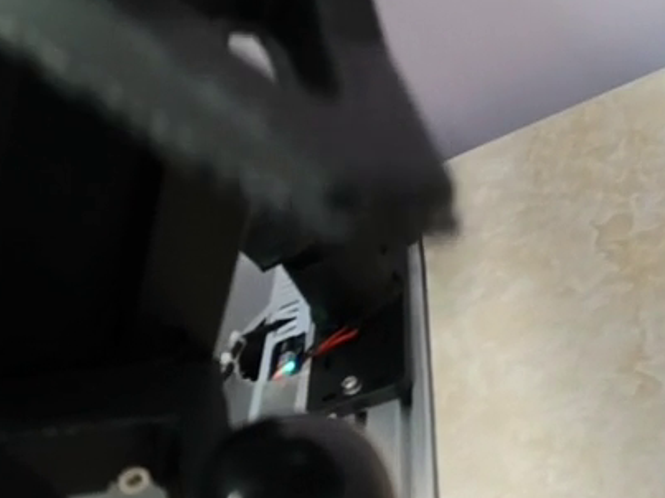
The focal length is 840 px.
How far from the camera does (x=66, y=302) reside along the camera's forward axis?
0.151m

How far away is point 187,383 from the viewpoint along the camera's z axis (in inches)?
6.29

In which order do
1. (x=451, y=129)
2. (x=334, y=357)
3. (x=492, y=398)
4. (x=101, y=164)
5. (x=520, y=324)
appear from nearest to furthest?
(x=101, y=164) → (x=492, y=398) → (x=520, y=324) → (x=334, y=357) → (x=451, y=129)

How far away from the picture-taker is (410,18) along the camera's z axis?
0.703 m

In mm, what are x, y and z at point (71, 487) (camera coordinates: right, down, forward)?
(-47, 43, 143)

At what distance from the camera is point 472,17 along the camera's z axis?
2.287 ft

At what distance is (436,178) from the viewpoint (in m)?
0.073

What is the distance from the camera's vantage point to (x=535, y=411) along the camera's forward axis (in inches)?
17.29

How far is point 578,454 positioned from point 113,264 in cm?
31.3

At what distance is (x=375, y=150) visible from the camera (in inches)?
2.87

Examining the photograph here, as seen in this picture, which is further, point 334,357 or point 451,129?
point 451,129

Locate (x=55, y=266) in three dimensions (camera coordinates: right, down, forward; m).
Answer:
(-0.050, 0.003, 0.146)

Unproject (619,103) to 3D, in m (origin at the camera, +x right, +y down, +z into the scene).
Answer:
(0.228, -0.115, 0.648)

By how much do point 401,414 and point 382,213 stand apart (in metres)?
0.434

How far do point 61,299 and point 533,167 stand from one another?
0.530m

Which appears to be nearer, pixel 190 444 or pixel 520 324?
pixel 190 444

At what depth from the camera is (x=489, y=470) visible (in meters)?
0.423

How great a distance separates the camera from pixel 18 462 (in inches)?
4.90

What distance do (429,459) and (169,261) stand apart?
0.326m

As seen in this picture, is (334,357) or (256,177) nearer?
(256,177)

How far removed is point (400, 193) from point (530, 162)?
23.54 inches

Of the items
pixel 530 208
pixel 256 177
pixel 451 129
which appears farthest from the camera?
pixel 451 129

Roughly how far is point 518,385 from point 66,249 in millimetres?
358
